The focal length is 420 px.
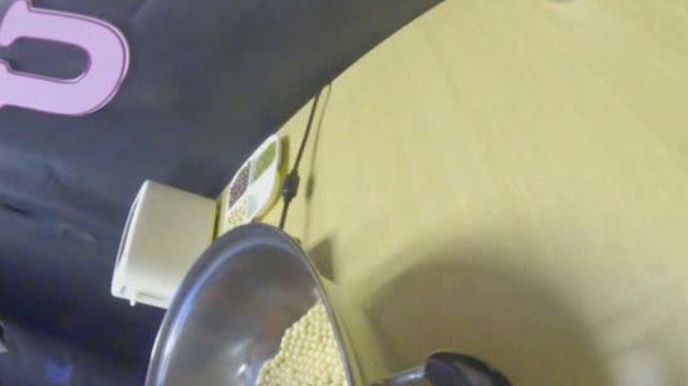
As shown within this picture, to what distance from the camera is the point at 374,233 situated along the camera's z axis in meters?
0.39

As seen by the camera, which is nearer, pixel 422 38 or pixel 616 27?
pixel 616 27

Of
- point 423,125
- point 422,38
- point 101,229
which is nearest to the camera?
point 423,125

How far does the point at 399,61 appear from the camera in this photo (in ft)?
1.71

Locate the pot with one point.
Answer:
[202, 373]

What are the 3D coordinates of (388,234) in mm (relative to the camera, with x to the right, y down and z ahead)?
(41, 43, 371)

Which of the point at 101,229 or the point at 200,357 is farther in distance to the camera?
the point at 101,229

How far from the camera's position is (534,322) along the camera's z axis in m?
0.22

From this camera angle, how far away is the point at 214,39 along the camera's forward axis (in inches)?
21.52

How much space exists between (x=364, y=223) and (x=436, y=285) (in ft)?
0.43

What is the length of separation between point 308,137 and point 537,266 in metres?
0.44

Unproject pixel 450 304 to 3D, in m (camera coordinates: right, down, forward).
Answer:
(0.077, 0.092, 0.279)

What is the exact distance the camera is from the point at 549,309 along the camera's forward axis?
0.22 m

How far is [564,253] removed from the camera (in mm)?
227

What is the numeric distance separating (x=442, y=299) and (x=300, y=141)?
0.41 m

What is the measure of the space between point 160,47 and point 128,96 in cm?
12.1

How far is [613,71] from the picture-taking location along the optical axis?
263mm

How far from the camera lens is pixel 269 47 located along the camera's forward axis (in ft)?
1.87
